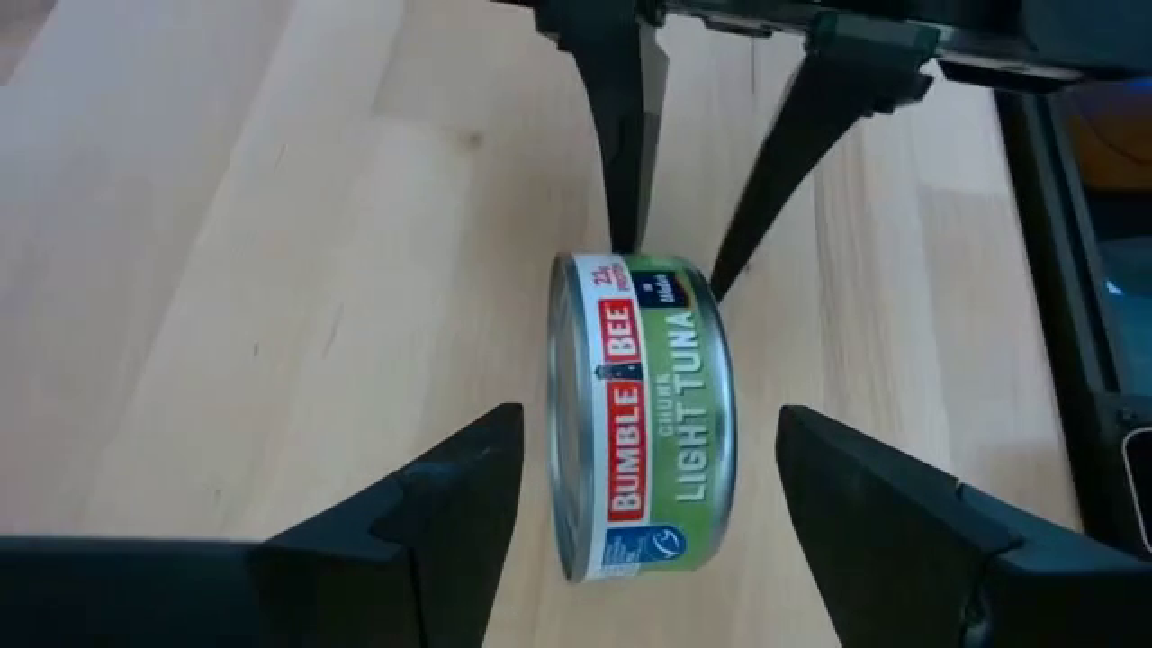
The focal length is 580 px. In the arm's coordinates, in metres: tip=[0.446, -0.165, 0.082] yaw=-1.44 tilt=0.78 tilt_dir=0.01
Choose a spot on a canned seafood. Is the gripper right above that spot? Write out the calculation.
Canned seafood: pixel (643, 418)
Spot straight below the gripper: (621, 448)
Error right in the picture ~ 0.005 m
Error up in the picture ~ 0.006 m
Picture right, in the arm's axes = (cos(yaw), sin(yaw)) = (cos(-1.44), sin(-1.44)) = (0.130, -0.991)
Picture up, in the arm's axes = (-sin(yaw), cos(yaw)) = (0.991, 0.130)
Move = error right * picture right + error up * picture up = 0.005 * (0.130, -0.991) + 0.006 * (0.991, 0.130) = (0.007, -0.004) m
New position = tip + move = (0.446, -0.165) + (0.007, -0.004) = (0.453, -0.169) m
Distance to move = sqrt(0.007**2 + (-0.004)**2) = 0.008 m
Lined up (within 0.02 m)? 0.008 < 0.02, so yes
